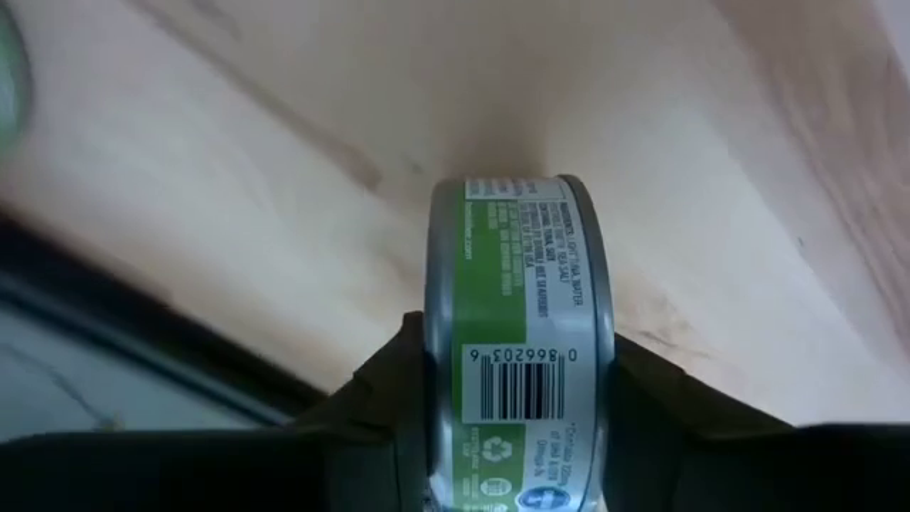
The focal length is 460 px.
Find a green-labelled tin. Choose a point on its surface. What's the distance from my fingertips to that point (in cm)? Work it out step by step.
Where the fingertips would meet: pixel (502, 341), depth ≈ 11.0 cm
Green-labelled tin: pixel (519, 310), depth ≈ 8.4 cm
Forward = object depth − fingertip depth = 8.4 − 11.0 = -2.6 cm
Right of the fingertips ≈ 0.1 cm
Down from the fingertips ≈ -1.0 cm
Straight-line distance = √(forward² + right² + down²) = √((-2.6)² + 0.1² + (-1.0)²) = 2.8 cm
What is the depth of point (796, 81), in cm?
12.9
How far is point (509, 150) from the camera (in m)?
0.141
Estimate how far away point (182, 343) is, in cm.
18.3
